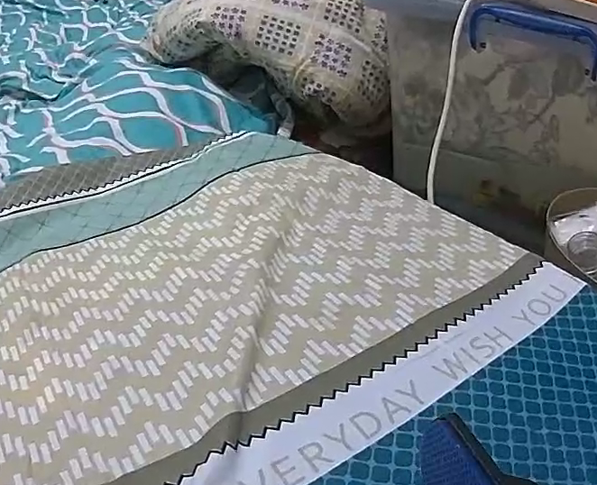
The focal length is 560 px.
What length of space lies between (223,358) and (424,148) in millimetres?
475

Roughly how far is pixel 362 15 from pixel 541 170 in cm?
31.9

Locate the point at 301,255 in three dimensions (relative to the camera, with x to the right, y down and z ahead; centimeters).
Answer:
(0.3, 1.1, 46.0)

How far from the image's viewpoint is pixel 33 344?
0.36 metres

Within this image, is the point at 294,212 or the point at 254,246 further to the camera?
the point at 294,212

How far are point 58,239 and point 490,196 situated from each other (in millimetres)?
521

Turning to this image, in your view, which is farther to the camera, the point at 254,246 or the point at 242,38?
the point at 242,38

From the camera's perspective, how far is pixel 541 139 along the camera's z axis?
0.60 meters

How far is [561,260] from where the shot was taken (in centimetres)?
47.5

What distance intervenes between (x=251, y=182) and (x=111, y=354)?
0.821 feet

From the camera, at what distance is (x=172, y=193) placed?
1.850ft

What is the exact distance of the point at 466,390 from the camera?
0.32 m

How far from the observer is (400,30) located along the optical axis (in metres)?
0.66

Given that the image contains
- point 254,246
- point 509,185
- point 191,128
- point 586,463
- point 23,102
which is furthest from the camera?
point 23,102

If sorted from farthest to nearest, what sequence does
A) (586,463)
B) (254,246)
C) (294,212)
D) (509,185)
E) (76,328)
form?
(509,185) > (294,212) > (254,246) > (76,328) > (586,463)

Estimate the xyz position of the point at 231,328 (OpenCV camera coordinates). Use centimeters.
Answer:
(-4.6, 6.0, 37.8)

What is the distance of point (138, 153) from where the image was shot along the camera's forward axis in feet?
2.08

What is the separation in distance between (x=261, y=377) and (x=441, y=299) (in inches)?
5.92

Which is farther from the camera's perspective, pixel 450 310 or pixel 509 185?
pixel 509 185

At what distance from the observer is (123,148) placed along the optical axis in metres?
0.68

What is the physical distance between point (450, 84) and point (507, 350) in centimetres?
32.6

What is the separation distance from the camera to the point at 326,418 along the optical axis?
308mm

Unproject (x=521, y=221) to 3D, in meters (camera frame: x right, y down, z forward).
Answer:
(0.290, -0.030, 0.676)
